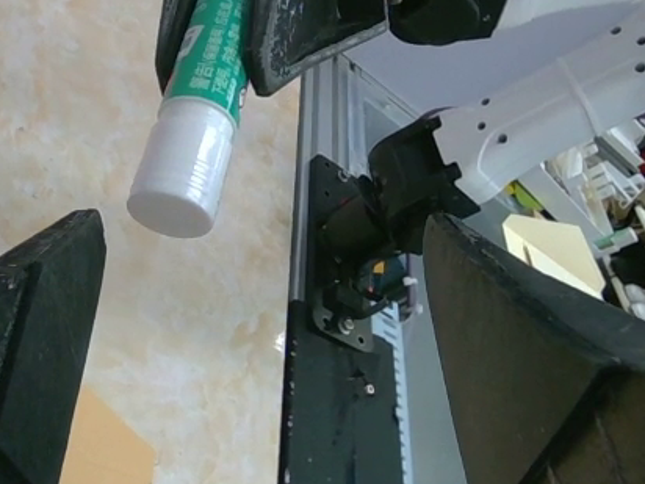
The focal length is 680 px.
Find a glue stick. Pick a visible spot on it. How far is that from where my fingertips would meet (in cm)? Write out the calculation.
Where the fingertips would meet: at (258, 232), depth ≈ 14.9 cm
Glue stick: at (190, 144), depth ≈ 14.9 cm
Forward = object depth - fingertip depth = 14.9 - 14.9 = 0.0 cm
Right of the fingertips ≈ -1.5 cm
Down from the fingertips ≈ -1.9 cm
Distance = √(forward² + right² + down²) = √(0.0² + (-1.5)² + (-1.9)²) = 2.4 cm
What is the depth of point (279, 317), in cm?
53.6
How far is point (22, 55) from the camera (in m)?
0.504
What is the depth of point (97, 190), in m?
0.483
